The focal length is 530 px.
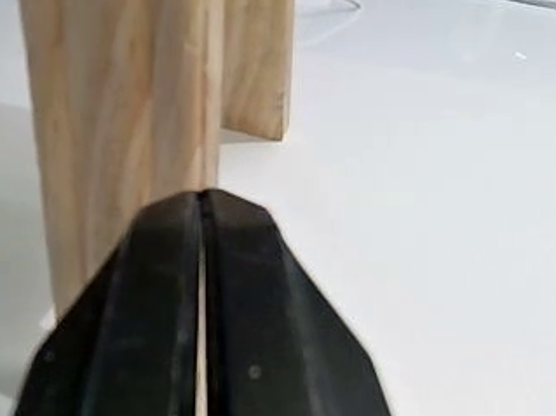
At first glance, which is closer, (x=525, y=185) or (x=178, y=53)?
(x=178, y=53)

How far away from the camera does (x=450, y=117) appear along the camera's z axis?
1.116 feet

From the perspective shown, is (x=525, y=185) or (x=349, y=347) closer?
(x=349, y=347)

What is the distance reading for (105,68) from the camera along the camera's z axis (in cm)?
10.7

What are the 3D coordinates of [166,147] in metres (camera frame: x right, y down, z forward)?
(-0.024, -0.013, 0.114)

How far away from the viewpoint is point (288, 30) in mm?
245

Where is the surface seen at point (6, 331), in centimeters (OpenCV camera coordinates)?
(-8.4, 3.9, 15.4)

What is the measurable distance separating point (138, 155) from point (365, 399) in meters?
0.073

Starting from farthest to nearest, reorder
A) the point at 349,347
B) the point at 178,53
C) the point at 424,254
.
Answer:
the point at 424,254 → the point at 178,53 → the point at 349,347

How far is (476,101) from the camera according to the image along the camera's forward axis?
0.365m

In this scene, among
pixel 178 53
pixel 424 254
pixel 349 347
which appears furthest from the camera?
pixel 424 254

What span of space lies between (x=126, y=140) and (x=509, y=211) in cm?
20.5

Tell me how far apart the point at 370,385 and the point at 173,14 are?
7.6 cm

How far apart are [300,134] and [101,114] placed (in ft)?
0.613

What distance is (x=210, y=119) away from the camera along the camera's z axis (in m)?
0.113

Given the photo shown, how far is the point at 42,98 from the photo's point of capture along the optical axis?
11.2 cm

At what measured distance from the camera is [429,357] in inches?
7.24

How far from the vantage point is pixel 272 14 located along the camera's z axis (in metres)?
0.239

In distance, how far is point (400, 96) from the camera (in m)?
0.354

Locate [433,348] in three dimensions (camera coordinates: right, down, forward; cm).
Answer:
(4.9, 4.6, 18.7)

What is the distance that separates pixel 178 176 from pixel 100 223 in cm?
2.5

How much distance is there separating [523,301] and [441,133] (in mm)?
130
